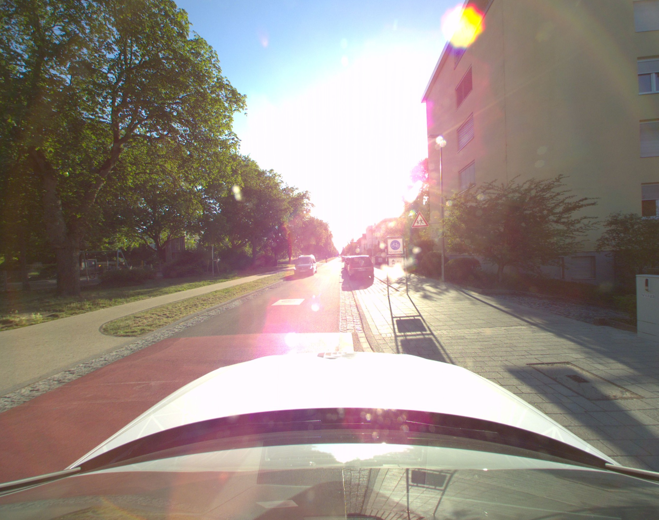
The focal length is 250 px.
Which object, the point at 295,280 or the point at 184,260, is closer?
the point at 295,280

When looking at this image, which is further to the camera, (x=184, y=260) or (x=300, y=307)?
(x=184, y=260)

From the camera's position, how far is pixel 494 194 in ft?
41.3

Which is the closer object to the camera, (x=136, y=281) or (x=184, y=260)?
(x=136, y=281)

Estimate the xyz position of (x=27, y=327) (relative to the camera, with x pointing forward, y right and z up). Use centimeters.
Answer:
(608, -757, -168)

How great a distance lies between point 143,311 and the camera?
769cm

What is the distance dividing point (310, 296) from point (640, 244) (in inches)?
489

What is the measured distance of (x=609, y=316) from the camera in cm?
479

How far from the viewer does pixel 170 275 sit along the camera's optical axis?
59.4ft

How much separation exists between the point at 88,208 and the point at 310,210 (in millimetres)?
35148

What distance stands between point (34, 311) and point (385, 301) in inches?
419

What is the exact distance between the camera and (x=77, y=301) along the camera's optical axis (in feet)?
27.8

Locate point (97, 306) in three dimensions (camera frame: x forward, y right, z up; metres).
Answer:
(8.46, -8.12, -1.63)

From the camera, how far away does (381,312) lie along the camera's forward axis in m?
6.70

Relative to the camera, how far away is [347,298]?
9.71 m

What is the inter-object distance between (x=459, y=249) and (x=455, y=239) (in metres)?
0.81

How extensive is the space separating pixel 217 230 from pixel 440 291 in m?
16.8

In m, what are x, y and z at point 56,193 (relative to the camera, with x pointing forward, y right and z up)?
(8.65, -9.73, 2.25)

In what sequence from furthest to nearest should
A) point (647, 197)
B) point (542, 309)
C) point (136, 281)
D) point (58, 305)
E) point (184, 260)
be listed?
point (184, 260), point (136, 281), point (647, 197), point (58, 305), point (542, 309)

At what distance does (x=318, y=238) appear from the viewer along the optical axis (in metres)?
46.9

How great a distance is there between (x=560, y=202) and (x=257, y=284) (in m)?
16.1

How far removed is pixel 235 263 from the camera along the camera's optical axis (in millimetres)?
27479

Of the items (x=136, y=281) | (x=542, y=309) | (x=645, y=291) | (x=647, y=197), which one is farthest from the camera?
(x=136, y=281)
